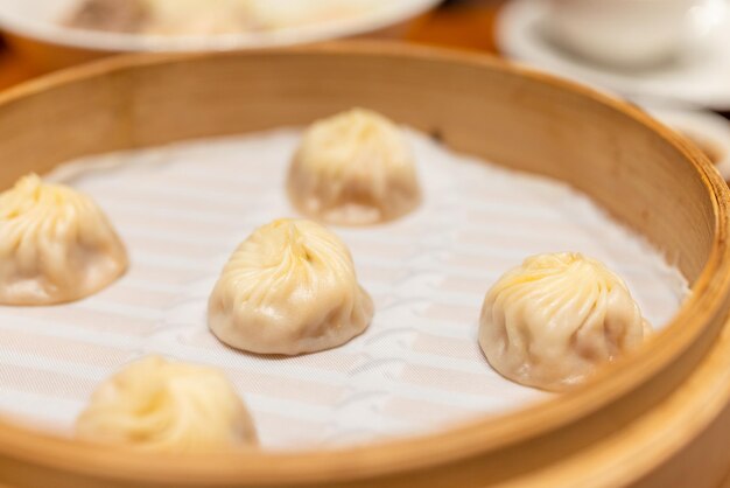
Comparing how far the translucent dumpling wrapper located at 167,410 and the surface at 540,130 are from the camera, the nearer is the translucent dumpling wrapper located at 167,410.
The estimated depth of the surface at 407,224 from the camera is 0.511 meters.
In terms of distance to the camera, between the surface at 337,335 and the surface at 700,374 the larger belongs to the surface at 337,335.
